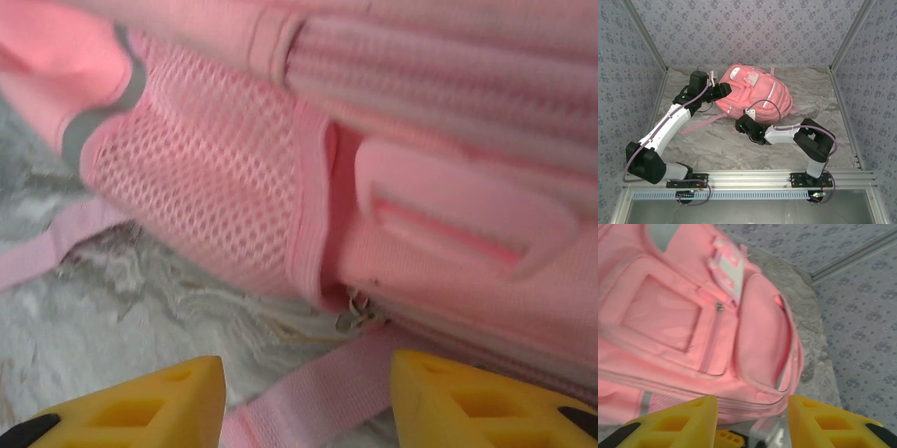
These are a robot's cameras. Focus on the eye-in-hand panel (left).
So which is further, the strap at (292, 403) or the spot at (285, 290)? That's the strap at (292, 403).
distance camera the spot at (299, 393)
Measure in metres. Somewhere near 0.140 m.
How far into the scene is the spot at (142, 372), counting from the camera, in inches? About 6.6 in.
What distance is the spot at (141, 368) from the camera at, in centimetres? 16.9 cm or so.
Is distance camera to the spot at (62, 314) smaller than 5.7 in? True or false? false
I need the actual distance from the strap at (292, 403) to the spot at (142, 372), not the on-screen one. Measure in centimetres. About 7.3 cm.
